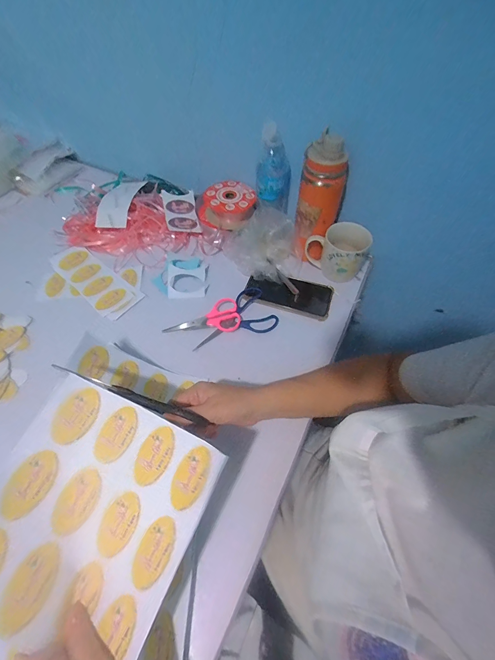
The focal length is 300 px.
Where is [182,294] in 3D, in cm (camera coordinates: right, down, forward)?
(-12.8, -7.1, 59.6)

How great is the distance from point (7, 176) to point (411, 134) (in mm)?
945

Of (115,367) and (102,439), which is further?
(115,367)

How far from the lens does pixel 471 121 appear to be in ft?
0.895

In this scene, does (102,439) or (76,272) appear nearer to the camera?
(102,439)

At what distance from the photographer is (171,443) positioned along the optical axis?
32.9 cm

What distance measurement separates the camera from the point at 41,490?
0.992ft

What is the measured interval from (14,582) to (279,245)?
23.22 inches

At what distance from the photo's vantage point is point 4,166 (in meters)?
0.798

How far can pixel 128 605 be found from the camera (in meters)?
0.279

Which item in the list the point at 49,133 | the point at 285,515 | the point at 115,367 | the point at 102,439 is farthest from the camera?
the point at 49,133

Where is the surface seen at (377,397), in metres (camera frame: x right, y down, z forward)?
(0.169, 0.088, 0.389)

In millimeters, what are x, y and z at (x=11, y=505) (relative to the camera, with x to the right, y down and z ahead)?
(-226, 168, 287)

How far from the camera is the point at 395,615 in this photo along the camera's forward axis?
20.4cm

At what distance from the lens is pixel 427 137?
0.329m

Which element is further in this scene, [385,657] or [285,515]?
[285,515]

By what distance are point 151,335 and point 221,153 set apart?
0.432 meters

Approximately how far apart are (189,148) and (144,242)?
0.819 feet

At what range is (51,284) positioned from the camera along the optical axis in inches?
24.44

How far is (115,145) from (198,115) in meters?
0.315

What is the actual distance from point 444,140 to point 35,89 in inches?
39.10

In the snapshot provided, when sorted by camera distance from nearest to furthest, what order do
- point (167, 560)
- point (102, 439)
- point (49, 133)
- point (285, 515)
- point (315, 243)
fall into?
1. point (167, 560)
2. point (102, 439)
3. point (285, 515)
4. point (315, 243)
5. point (49, 133)

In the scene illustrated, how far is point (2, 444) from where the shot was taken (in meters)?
0.465
